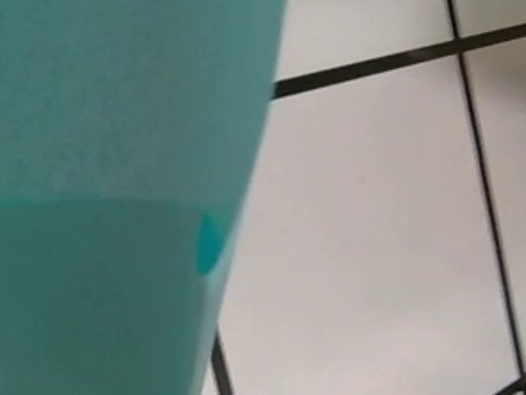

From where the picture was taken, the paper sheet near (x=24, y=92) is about thirteen centimetres away.
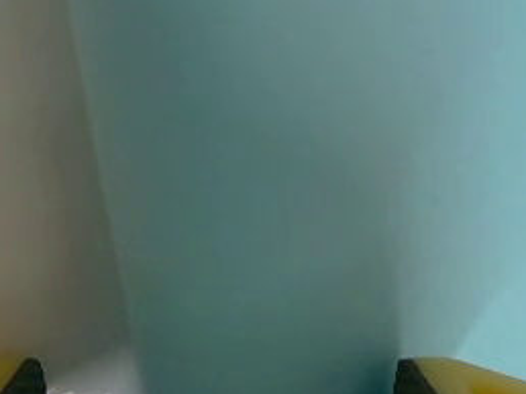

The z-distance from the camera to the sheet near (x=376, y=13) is ten centimetres.
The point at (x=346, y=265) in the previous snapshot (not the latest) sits eighteen centimetres from the camera.
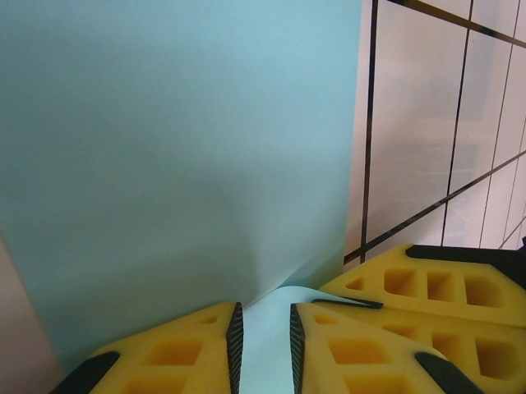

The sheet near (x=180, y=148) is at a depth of seven centimetres.
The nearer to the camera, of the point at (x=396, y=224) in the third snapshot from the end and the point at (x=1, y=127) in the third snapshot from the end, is the point at (x=1, y=127) in the third snapshot from the end.
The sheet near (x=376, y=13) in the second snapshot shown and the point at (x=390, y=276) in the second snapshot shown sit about three centimetres from each other.
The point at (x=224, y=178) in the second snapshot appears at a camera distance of nine centimetres.
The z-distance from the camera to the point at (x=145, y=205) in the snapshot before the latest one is nine centimetres.
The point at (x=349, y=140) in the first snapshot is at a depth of eighteen centimetres.
